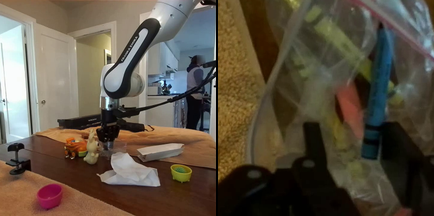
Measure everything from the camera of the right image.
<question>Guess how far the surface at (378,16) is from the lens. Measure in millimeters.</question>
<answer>around 168 mm</answer>
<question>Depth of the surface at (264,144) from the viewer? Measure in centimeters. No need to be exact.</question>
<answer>around 19 cm</answer>
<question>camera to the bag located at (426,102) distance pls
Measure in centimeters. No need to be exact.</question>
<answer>around 19 cm</answer>
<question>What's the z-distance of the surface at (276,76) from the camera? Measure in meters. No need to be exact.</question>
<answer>around 0.18 m</answer>
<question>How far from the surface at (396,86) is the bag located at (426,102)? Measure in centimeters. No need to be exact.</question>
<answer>around 2 cm</answer>
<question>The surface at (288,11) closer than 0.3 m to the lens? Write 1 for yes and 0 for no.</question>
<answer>1</answer>
